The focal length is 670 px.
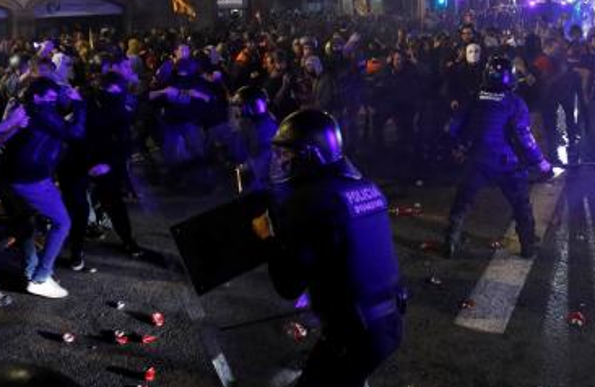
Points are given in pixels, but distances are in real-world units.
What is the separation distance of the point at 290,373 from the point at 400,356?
85 cm

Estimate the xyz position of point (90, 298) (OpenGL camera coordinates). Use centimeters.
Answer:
(-195, -96, -657)

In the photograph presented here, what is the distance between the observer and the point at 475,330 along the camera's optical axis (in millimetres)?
5633

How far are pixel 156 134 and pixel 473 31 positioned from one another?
864cm

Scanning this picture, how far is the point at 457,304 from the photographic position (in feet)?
20.0

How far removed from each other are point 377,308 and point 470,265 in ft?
12.7

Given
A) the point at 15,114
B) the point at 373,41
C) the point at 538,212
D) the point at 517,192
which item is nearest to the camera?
the point at 15,114

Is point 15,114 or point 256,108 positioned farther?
point 256,108

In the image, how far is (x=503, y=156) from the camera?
22.5 ft

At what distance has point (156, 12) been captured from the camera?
26.7 metres

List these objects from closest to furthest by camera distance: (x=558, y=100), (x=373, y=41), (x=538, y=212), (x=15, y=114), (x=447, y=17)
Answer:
(x=15, y=114) → (x=538, y=212) → (x=558, y=100) → (x=373, y=41) → (x=447, y=17)

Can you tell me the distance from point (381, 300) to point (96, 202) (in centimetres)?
622

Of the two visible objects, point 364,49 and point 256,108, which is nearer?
point 256,108

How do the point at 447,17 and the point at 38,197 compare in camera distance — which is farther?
the point at 447,17

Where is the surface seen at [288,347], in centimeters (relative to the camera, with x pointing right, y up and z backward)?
(-6, -120, -555)

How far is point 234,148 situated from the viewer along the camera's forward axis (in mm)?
9840

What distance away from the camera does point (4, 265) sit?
732 centimetres

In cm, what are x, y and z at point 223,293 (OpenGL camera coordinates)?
(-70, -92, -657)

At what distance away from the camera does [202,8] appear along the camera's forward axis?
28.2m

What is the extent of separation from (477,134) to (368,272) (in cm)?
408

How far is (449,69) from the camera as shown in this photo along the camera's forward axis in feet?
39.1

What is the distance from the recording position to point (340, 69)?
11555 mm

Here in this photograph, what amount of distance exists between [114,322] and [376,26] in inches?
935
